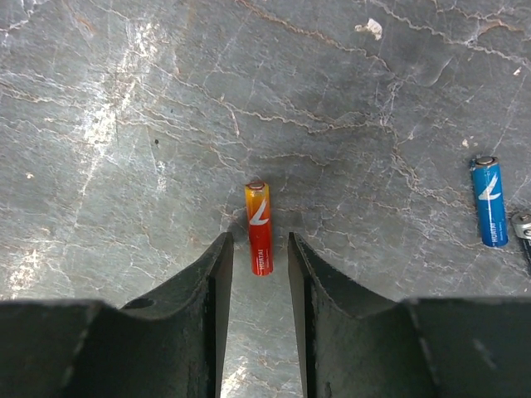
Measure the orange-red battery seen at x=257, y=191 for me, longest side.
I'd guess 0.045 metres.
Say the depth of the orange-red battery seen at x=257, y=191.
Depth: 0.136 metres.
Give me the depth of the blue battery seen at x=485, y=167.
Its depth is about 0.137 metres.
